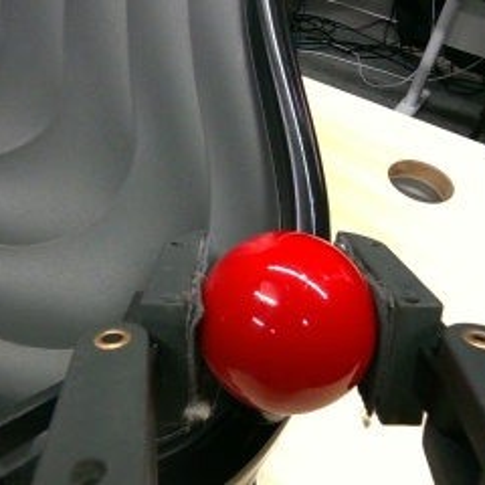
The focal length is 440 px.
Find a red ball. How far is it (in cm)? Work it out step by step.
Position in the image: (287, 328)
Edges: (287, 233), (287, 413)
Size in the image = 413 - 233 = 180 px
Real size ≈ 3.5 cm
Distance = focal length × real size / size in the image = 440 × 3.5 / 180 = 8.6 cm
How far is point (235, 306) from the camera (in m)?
0.083
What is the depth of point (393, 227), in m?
0.298
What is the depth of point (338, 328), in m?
0.079
